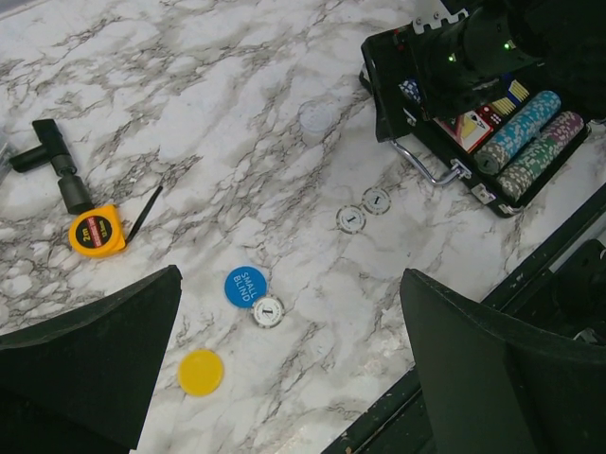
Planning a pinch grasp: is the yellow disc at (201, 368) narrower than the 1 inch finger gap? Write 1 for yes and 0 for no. 0
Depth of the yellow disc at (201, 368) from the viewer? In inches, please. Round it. It's 16 inches away.
